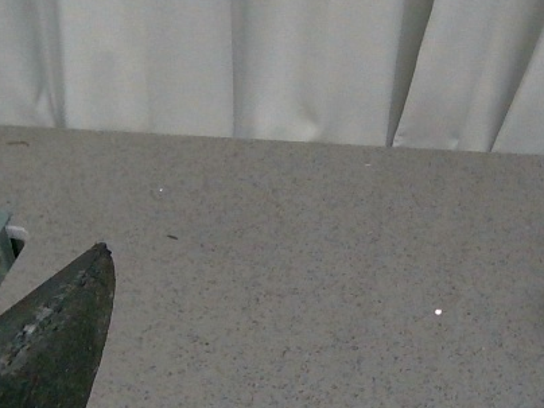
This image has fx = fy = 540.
range to the grey speckled table at (298, 212) - 55.7 cm
the spot at (340, 354) to the grey speckled table at (298, 212) dist - 17.6 cm
closer to viewer the spot at (331, 133) vs the spot at (263, 232) - The spot at (263, 232)
